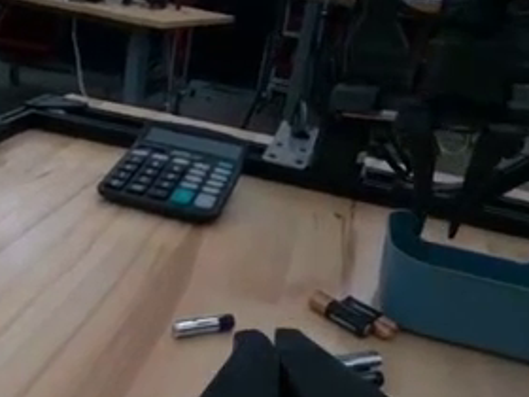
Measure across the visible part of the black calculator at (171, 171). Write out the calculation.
True span ≈ 11.7 cm
Endpoints: (121, 159), (233, 187)
Span in the image = √((233 − 121)² + (187 − 159)²) = 115 px
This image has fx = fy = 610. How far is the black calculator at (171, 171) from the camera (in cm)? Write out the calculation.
Depth = focal length × true span / span in the image = 610 × 11.7 / 115 = 62.1 cm
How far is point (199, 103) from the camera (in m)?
3.501
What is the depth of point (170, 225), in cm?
54.8
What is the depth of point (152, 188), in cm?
57.6
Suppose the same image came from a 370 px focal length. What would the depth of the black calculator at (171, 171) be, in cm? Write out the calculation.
Depth = focal length × true span / span in the image = 370 × 11.7 / 115 = 37.6 cm
